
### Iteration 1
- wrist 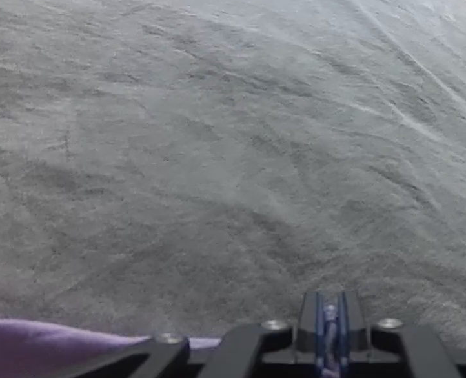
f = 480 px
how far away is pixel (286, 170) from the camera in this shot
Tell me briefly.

22.1 centimetres or so.

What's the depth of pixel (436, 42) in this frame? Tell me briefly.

Approximately 45.7 centimetres.

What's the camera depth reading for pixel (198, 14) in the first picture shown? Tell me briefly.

32.9 centimetres.

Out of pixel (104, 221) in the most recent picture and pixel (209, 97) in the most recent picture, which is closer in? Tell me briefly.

Closer: pixel (104, 221) in the most recent picture


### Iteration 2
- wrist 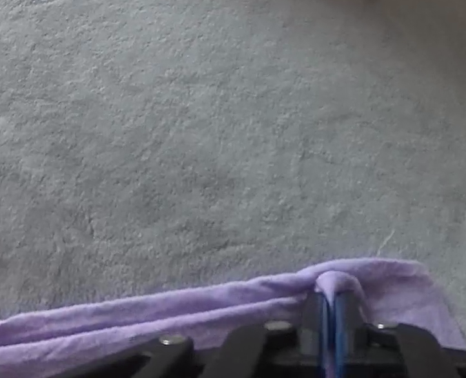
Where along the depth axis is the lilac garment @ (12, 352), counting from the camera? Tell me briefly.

Close to 12.7 centimetres.

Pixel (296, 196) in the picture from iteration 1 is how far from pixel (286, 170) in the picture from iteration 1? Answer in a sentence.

That's roughly 1.6 centimetres.

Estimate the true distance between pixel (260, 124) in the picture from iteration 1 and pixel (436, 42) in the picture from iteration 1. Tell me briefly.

Close to 31.4 centimetres.

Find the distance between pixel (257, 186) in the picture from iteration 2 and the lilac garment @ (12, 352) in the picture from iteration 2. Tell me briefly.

Straight line: 10.5 centimetres.

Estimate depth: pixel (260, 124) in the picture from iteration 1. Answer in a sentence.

It's 24.3 centimetres away.

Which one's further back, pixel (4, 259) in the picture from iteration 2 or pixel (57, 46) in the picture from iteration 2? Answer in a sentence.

My answer is pixel (57, 46) in the picture from iteration 2.

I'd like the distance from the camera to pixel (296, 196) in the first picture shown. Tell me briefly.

20.9 centimetres from the camera.

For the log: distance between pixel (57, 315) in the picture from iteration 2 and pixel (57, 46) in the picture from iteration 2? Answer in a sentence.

The distance is about 11.5 centimetres.

